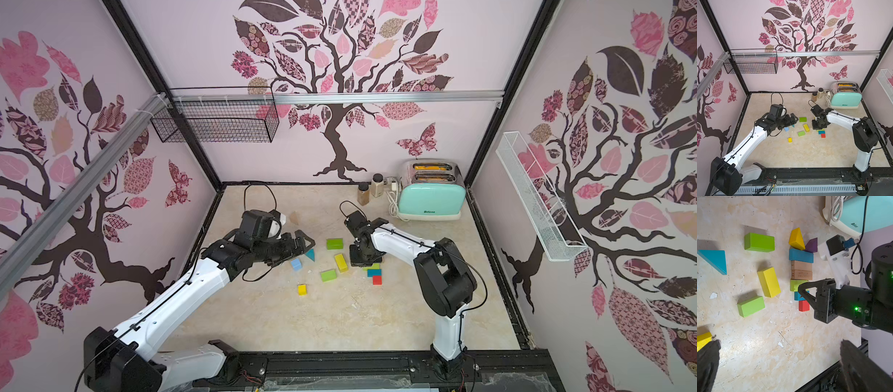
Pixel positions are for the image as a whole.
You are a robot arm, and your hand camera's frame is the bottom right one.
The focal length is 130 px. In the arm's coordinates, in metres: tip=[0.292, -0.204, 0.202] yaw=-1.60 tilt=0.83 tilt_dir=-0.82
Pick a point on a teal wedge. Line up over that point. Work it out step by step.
Teal wedge: pixel (715, 260)
Spot straight below the gripper: (716, 310)
Offset right in the image ≈ -0.011 m
Offset up in the image ≈ 0.084 m
Image right, in the arm's axes = (cos(yaw), sin(yaw)) = (cos(-1.60), sin(-1.60)) = (-0.029, -1.000)
Image up, in the arm's axes = (-sin(yaw), cos(yaw)) = (1.000, -0.029)
Move = offset right * image right + offset up * image up = -0.011 * (-0.029, -1.000) + 0.084 * (1.000, -0.029) = (0.084, 0.009) m
Goal = tip + move = (0.292, -0.204) + (0.084, 0.009) = (0.376, -0.195) m
Distance to move = sqrt(0.084^2 + 0.009^2) = 0.084 m
Lined up already (within 0.02 m)? 0.084 >= 0.02, so no
